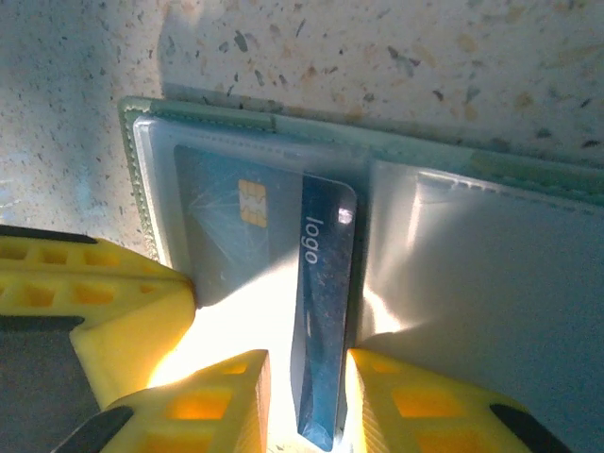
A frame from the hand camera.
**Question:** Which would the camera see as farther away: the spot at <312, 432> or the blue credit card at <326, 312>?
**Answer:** the spot at <312, 432>

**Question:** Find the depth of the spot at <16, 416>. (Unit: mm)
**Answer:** approx. 84 mm

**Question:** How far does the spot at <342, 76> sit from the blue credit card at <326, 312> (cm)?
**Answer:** approx. 5.3 cm

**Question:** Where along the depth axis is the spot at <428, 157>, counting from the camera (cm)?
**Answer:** approx. 6.7 cm

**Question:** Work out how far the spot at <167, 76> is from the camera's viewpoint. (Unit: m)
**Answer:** approx. 0.106 m

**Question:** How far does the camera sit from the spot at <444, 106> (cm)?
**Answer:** approx. 6.4 cm

